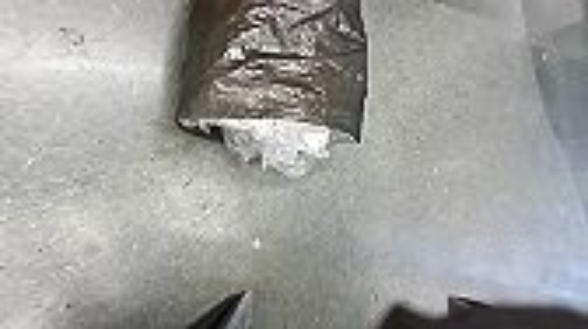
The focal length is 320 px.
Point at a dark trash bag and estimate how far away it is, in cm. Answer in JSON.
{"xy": [278, 57], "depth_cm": 43.6}
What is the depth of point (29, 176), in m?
0.427
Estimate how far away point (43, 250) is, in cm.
43.2
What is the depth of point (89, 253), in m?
0.460
